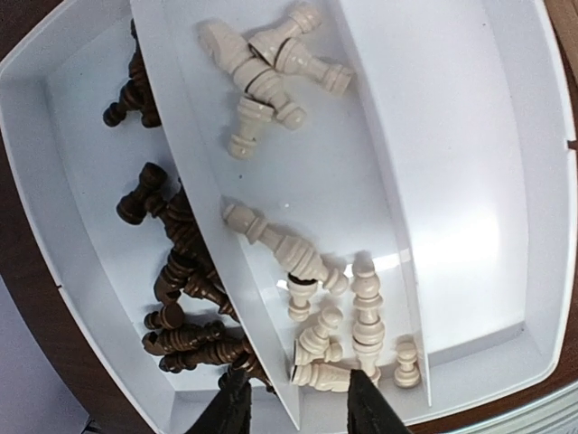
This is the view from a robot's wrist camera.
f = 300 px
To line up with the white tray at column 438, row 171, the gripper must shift right.
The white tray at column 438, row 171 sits 135 millimetres from the camera.
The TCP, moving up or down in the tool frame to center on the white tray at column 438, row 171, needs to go 55 millimetres up.
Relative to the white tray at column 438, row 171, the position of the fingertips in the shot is lower.
